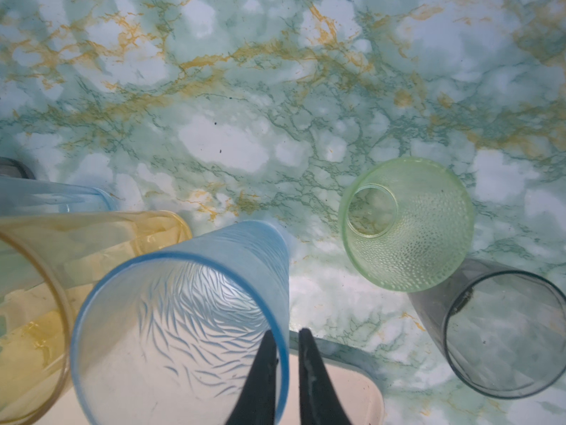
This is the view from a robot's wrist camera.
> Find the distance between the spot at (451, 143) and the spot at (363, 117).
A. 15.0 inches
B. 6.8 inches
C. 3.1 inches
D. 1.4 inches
C
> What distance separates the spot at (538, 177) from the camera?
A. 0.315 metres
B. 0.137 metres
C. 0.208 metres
C
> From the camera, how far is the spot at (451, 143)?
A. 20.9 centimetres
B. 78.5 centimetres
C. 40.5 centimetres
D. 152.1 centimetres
A
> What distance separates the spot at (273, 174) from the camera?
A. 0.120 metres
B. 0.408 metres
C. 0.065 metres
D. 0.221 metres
D
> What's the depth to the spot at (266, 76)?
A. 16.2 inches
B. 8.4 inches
B
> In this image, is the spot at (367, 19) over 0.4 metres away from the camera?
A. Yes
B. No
B
